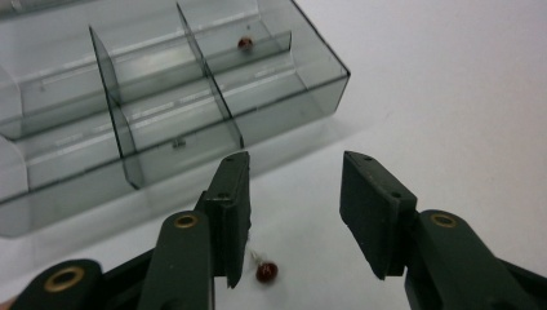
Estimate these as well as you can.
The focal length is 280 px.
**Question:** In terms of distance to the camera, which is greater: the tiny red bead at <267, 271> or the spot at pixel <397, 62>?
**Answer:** I think the spot at pixel <397, 62>.

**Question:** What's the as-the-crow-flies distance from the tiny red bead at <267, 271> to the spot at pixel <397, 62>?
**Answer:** roughly 174 millimeters

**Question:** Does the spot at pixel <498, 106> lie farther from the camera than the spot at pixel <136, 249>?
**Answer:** Yes

